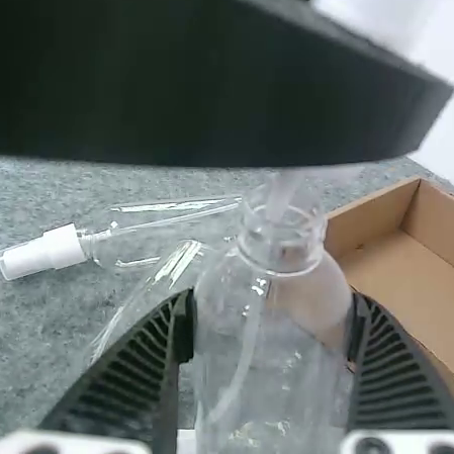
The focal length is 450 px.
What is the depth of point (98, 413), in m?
0.08
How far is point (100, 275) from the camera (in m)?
0.28
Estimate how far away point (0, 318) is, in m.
0.24
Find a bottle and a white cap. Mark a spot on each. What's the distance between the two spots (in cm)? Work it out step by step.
Bottle: pixel (125, 237), depth ≈ 30.7 cm
White cap: pixel (58, 249), depth ≈ 25.9 cm
Gap in the image plane ≈ 2.3 cm
Depth gap = 30.7 − 25.9 = 4.8 cm
Straight-line distance = √(gap in the image plane² + depth gap²) = √(2.3² + 4.8²) = 5.3 cm
